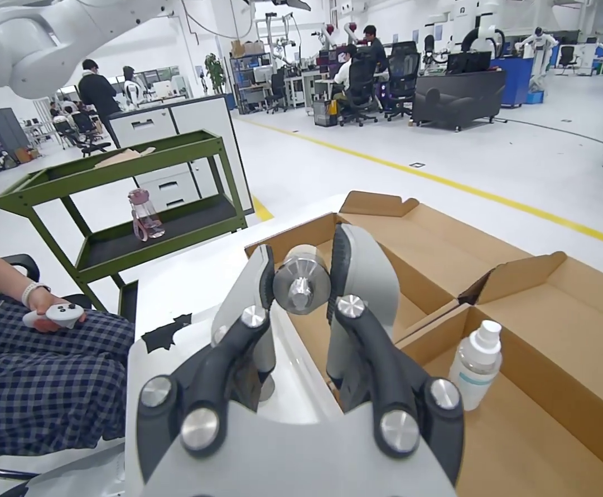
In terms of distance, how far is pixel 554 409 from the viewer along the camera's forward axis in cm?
25.8

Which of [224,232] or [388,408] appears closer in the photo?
[388,408]

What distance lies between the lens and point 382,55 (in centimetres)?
420.0

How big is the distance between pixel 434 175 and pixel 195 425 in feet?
8.650

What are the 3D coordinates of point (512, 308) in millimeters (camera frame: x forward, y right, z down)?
(329, 275, 80)

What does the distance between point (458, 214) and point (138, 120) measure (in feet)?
7.343

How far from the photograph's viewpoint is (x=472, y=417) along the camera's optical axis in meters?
0.286

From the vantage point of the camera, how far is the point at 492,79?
316.9 cm

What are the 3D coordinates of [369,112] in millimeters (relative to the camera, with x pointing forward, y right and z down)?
(4765, 1207, -2493)

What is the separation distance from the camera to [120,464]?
52.1 centimetres

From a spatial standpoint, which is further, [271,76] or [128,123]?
[271,76]

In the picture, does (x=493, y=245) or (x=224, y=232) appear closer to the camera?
(x=493, y=245)

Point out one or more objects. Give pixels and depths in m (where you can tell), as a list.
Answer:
- green cart (158, 255)
- bottle (476, 365): 0.241 m

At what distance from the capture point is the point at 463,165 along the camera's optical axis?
2.423 metres

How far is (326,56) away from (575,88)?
16.780 feet

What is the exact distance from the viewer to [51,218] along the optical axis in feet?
9.450

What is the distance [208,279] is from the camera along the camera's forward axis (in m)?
0.586

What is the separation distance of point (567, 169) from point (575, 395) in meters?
2.859
